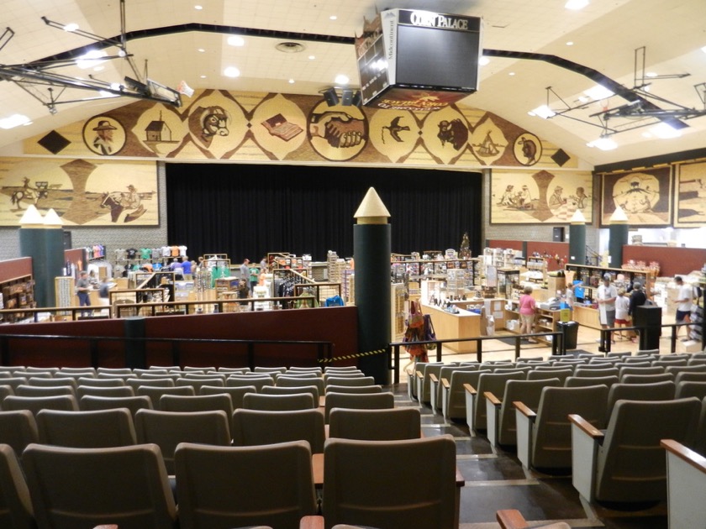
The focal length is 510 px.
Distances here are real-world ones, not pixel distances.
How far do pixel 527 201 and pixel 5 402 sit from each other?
24531mm

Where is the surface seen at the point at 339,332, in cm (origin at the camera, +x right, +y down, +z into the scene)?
(-20, 107, 803)

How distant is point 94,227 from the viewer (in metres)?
19.8

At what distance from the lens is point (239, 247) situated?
25234 millimetres

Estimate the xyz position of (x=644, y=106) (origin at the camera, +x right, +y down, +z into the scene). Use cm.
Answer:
(958, -521, 1688)

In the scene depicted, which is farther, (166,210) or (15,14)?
(166,210)

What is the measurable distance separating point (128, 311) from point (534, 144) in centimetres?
2086

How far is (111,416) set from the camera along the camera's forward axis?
254cm

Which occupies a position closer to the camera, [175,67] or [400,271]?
[400,271]

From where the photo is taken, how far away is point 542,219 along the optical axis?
82.3ft

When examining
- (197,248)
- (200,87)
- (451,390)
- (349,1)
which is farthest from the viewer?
(197,248)

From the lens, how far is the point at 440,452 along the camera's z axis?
1938mm

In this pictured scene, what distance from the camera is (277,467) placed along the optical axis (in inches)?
74.8

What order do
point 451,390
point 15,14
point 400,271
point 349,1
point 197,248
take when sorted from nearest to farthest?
point 451,390, point 15,14, point 349,1, point 400,271, point 197,248

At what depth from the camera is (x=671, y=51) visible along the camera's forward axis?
1409cm

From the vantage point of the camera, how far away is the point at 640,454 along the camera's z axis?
2787 millimetres

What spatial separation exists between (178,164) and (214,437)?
22802mm

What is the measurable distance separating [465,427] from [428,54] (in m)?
6.35

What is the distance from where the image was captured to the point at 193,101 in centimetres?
2053

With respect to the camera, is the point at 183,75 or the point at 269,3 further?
the point at 183,75

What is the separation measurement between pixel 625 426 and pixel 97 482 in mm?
2563

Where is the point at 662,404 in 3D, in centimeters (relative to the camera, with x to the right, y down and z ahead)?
(167, 76, 277)

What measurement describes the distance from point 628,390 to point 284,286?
30.7ft
